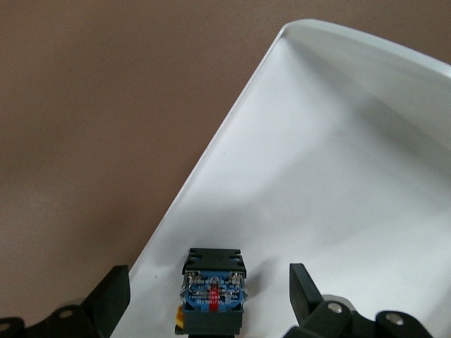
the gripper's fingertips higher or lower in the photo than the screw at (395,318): higher
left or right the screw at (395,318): right
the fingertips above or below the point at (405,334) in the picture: above
